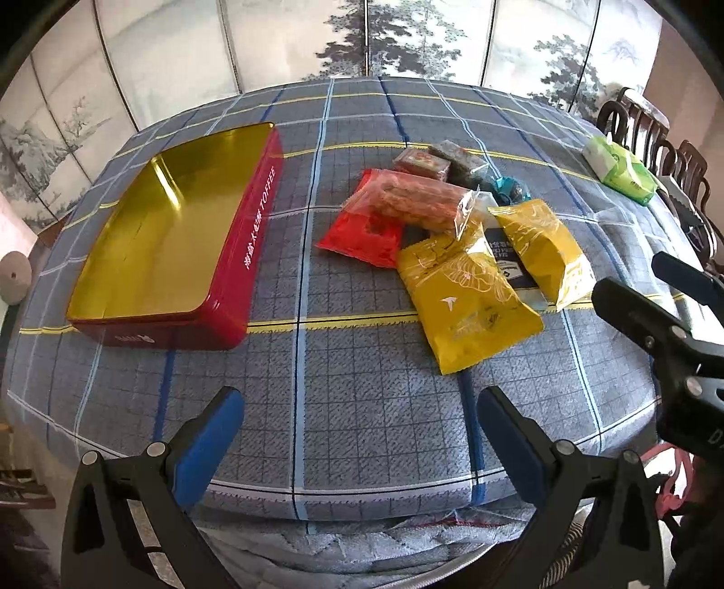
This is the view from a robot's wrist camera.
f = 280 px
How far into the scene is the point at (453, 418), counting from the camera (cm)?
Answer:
I'd estimate 14.8 cm.
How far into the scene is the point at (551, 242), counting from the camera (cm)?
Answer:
I'd estimate 16.3 cm.
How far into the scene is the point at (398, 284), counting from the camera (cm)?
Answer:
I'd estimate 19.7 cm.
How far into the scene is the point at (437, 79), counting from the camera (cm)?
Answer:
I'd estimate 79.3 cm.
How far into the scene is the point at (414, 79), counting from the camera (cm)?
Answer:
I'd estimate 45.5 cm.
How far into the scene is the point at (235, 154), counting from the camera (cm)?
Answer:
I'd estimate 27.2 cm.
